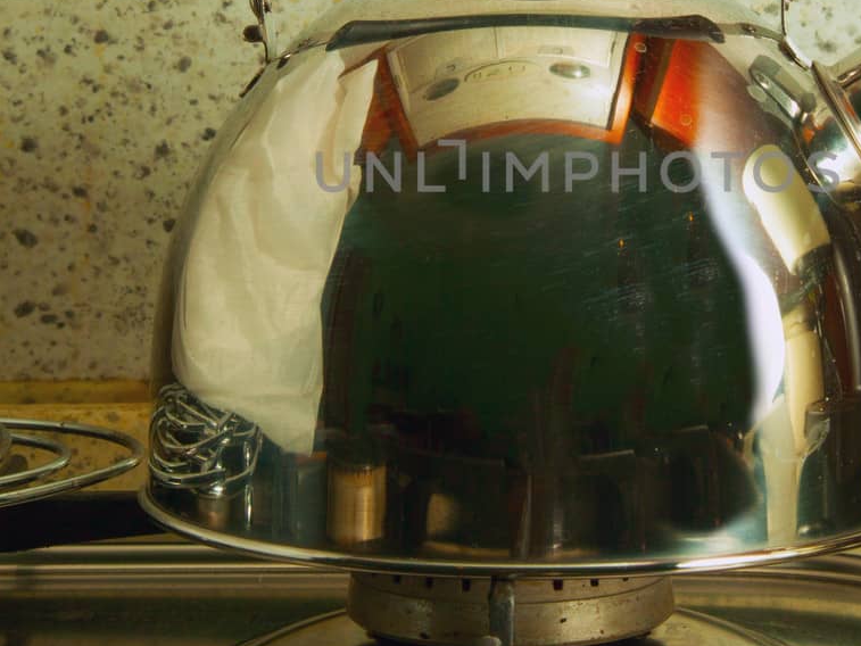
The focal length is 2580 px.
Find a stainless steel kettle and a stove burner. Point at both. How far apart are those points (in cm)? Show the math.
Stainless steel kettle: at (569, 162), depth ≈ 58.3 cm
Stove burner: at (532, 609), depth ≈ 60.1 cm
Offset across the image ≈ 10.5 cm
Depth offset = 60.1 - 58.3 = 1.8 cm
Straight-line distance = √(offset across the image² + depth offset²) = √(10.5² + 1.8²) = 10.7 cm
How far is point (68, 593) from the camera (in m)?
0.694
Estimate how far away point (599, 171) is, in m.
0.584
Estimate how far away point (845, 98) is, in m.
0.630
